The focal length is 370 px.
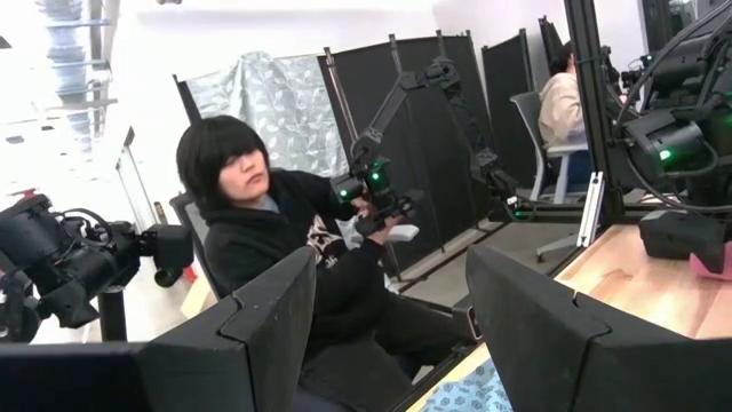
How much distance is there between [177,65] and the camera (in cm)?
275.5

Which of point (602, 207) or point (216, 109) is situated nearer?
point (602, 207)

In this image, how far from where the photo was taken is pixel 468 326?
1.583 ft

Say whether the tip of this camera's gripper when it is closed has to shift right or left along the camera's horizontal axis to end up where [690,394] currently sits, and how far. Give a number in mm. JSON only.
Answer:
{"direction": "right", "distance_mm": 25}

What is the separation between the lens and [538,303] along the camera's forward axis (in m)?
0.068

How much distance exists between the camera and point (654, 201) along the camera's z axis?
707mm

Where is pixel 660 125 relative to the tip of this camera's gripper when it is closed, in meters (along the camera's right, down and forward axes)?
(0.304, -0.104, 0.282)

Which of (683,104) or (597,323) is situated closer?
(597,323)

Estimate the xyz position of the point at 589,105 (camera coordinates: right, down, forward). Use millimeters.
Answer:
(439, -194, 717)

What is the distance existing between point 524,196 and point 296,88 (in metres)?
1.939

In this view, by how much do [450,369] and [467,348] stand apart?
0.043m

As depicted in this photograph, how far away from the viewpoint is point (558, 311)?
2.55 inches

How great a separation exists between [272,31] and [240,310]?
3.320 meters

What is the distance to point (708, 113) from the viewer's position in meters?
0.374

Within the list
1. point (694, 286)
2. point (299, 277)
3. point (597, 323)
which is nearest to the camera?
point (597, 323)

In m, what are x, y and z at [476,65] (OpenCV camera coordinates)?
(1.025, -1.275, 3.382)

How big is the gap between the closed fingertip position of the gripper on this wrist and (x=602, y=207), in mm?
779

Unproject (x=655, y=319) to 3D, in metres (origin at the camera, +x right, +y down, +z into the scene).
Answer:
(0.346, 0.135, 0.436)

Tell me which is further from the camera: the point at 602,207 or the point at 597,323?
the point at 602,207

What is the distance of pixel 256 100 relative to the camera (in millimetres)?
2273

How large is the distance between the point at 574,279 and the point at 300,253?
1.947 feet

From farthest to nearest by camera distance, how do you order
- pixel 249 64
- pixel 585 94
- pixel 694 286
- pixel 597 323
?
pixel 249 64
pixel 585 94
pixel 694 286
pixel 597 323

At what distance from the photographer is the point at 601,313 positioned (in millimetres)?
64

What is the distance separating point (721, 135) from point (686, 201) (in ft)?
0.315

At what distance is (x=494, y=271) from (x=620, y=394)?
0.038 metres

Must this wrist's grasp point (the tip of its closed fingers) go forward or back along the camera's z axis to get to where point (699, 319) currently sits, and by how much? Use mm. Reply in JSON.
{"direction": "forward", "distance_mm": 307}

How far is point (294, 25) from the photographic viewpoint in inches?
119.95
